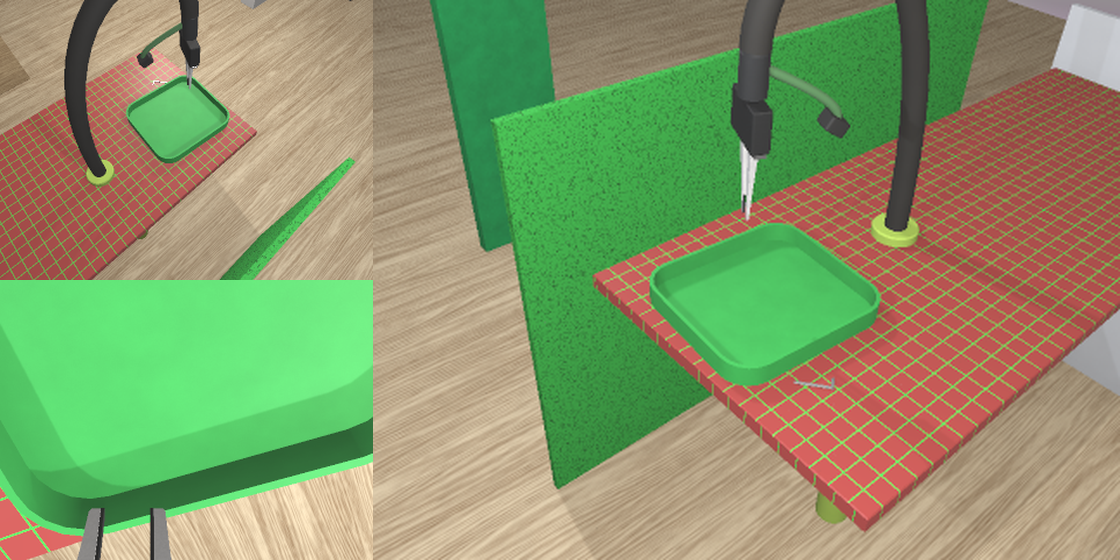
Input: Determine whether pixel (x=121, y=541) or pixel (x=53, y=352) is closer to the camera.
Output: Pixel (x=53, y=352) is closer.
Input: Measure how far pixel (x=53, y=352) and the tray at (x=165, y=340) are from each other.
Output: Around 73 mm.
Input: What's the depth to pixel (x=210, y=425)?
Output: I'd say 361 mm.
Input: What distance separates pixel (x=298, y=457) from pixel (x=121, y=541)?
Output: roughly 1349 mm
Input: Tell me the distance from the viewpoint to the tray at (x=165, y=340).
Output: Around 327 mm.
Input: What depth would a depth sensor at the camera report for pixel (x=325, y=394)?
Output: Roughly 354 mm from the viewpoint.
